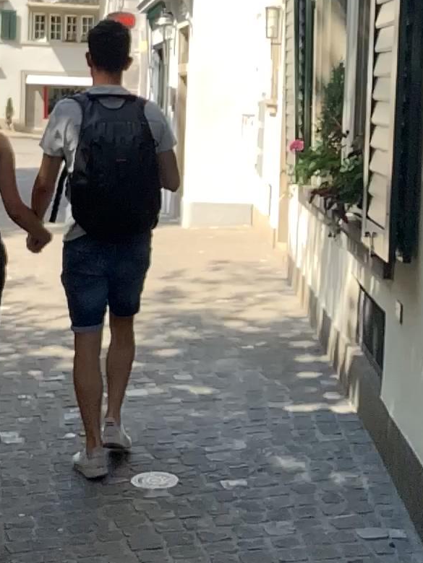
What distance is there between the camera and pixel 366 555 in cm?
385

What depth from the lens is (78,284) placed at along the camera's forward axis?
4585 mm

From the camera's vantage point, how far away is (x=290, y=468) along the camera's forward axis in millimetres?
4695

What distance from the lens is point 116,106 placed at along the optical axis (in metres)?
4.39

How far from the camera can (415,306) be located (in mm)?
4112
